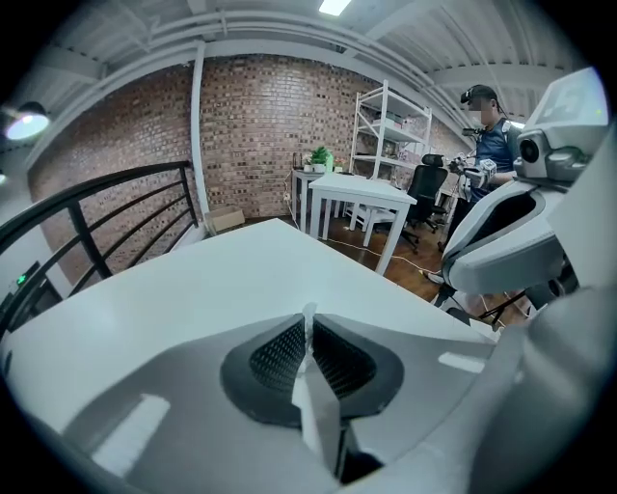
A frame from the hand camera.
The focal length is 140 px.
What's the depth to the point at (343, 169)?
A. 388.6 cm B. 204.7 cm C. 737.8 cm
B
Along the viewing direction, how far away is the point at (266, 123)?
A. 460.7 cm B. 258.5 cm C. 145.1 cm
C
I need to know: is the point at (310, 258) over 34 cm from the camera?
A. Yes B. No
B
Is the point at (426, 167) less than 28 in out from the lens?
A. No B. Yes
A
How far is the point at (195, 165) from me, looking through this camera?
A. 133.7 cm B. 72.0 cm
A
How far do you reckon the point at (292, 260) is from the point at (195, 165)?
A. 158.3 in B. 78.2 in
B
